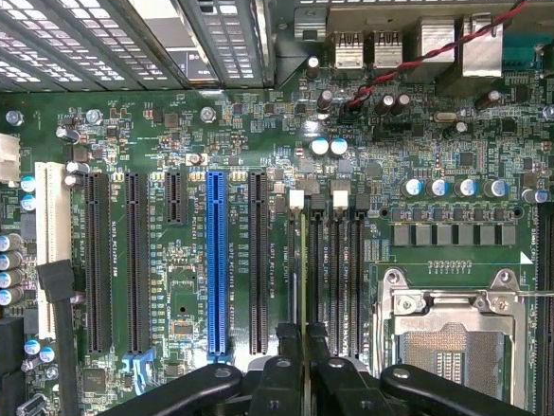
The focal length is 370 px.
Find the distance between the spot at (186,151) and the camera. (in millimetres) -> Roughly 190 mm.
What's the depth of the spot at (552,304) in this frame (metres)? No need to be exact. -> Roughly 0.18 m.
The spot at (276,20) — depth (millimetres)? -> Roughly 155 mm.
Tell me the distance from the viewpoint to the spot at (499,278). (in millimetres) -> Roughly 184 mm.
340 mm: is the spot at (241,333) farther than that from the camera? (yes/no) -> No.
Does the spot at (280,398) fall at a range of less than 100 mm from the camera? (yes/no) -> Yes.
